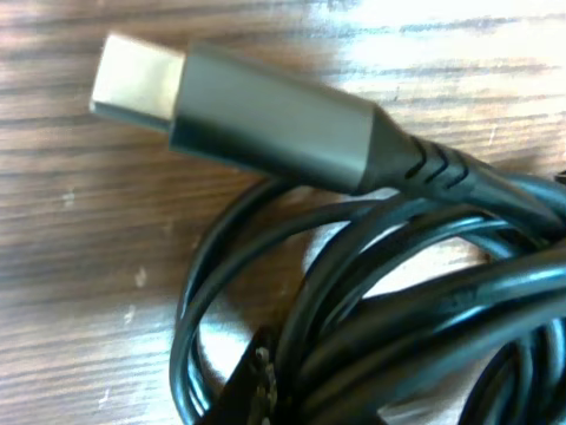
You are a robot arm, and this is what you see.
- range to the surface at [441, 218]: 78 mm
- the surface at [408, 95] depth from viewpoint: 80 mm
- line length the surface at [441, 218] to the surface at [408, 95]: 27 mm
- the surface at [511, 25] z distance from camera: 76 mm
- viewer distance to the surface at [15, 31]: 69 mm
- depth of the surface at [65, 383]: 100 mm
